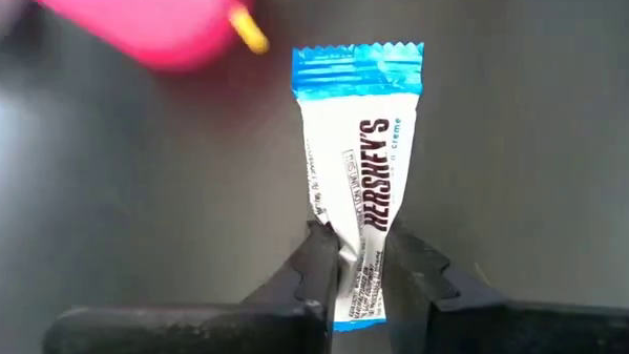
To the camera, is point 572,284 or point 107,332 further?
point 572,284

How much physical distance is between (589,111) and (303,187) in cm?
16.1

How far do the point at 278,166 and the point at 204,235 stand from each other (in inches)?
2.36

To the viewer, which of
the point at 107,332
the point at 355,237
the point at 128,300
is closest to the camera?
the point at 107,332

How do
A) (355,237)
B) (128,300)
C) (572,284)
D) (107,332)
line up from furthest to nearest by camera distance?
(128,300) > (572,284) > (355,237) > (107,332)

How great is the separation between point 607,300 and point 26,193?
0.342 meters

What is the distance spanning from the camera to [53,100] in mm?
228

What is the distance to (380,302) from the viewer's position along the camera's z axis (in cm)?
10.1

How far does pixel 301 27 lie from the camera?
21.3 centimetres

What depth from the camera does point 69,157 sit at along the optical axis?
21.9cm

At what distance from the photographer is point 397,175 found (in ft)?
0.288

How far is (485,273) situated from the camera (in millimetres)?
178

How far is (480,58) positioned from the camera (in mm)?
196

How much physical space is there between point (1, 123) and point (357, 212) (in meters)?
0.273

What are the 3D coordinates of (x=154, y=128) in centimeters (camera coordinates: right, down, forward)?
(-10.2, -3.1, 21.4)

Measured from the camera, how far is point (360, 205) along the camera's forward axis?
0.087 meters

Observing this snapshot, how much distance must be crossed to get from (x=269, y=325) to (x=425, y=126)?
0.178 meters

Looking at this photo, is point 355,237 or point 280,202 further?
point 280,202

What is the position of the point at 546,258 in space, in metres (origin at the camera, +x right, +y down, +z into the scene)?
(0.120, 0.042, 0.175)

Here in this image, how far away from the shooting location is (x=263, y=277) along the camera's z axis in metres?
0.191

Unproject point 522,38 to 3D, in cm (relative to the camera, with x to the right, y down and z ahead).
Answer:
(11.9, -7.9, 19.5)

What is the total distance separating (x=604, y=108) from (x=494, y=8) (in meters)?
0.081
